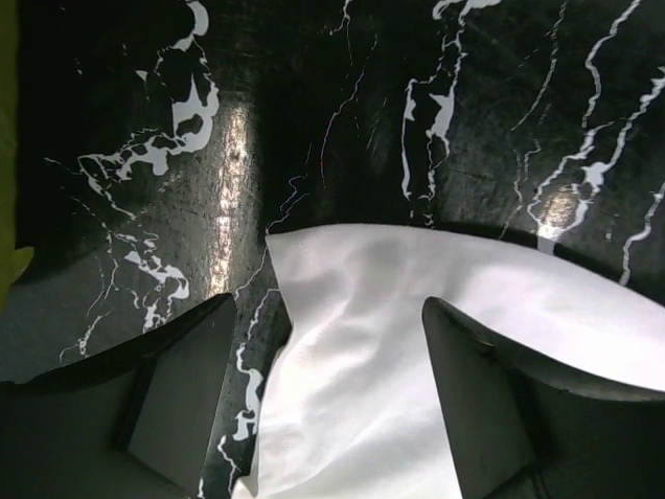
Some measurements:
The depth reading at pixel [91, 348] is 19.8 cm.
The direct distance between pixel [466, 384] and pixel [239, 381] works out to 13.4 cm.
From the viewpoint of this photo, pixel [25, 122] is 15.3 cm away.
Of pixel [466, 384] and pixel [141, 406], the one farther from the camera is pixel [466, 384].
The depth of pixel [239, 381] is 20.5 cm.
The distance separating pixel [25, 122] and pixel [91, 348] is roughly 10.6 cm.
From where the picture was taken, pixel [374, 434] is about 21.0 cm away.
